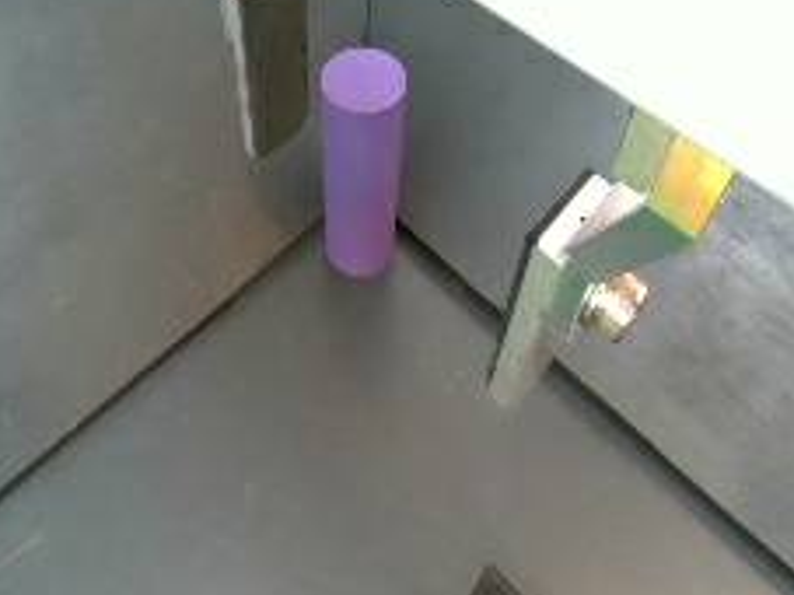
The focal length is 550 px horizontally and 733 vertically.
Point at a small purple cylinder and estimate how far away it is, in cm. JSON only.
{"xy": [365, 162], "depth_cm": 32.1}
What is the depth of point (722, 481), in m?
0.291
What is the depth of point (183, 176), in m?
0.343
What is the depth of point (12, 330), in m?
0.297
